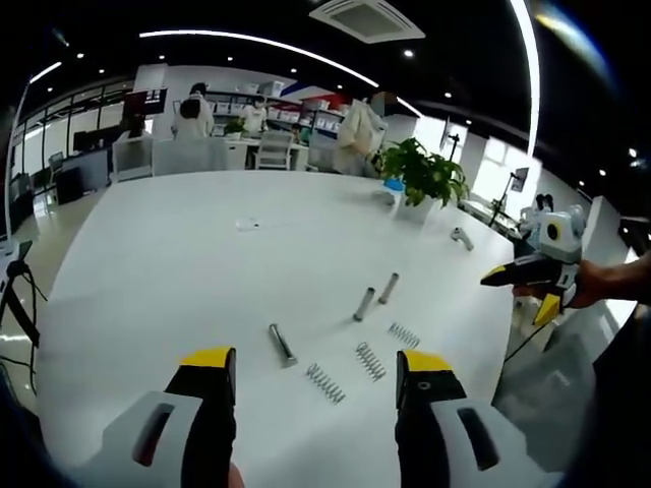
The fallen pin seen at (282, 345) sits 23.7 centimetres from the camera.
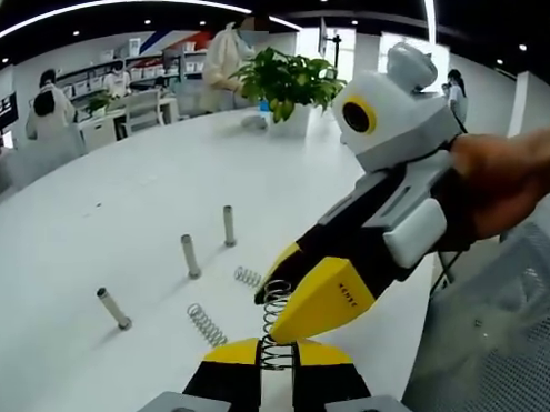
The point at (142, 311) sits 21.0 centimetres from the camera.
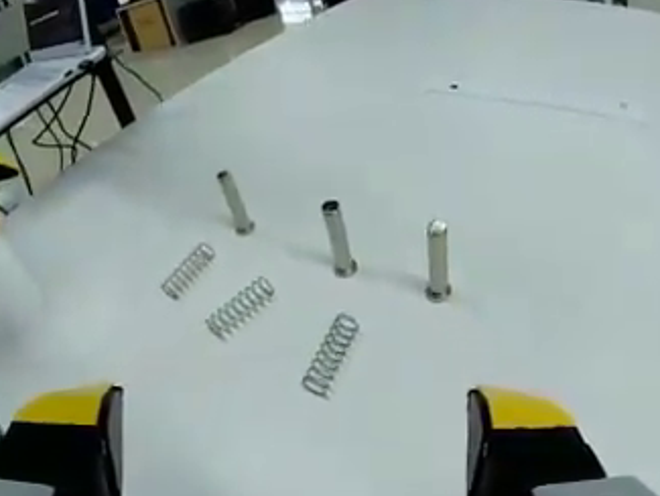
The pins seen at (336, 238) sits 28.4 centimetres from the camera.
